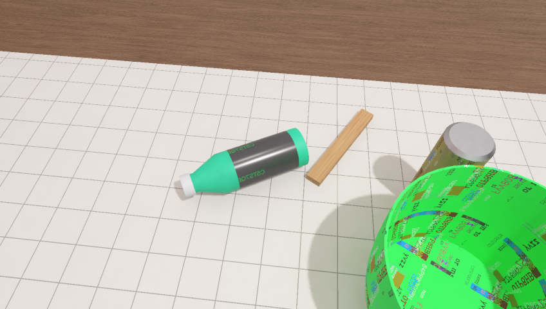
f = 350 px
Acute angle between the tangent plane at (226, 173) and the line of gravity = 52°
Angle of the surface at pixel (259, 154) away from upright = 74°
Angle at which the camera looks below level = 55°
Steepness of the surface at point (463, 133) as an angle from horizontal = 0°
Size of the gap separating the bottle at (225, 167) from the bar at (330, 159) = 1 centimetre
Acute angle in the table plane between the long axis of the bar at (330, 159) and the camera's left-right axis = 53°
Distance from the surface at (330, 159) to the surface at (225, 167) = 15 centimetres
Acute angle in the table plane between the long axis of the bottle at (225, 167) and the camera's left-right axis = 23°
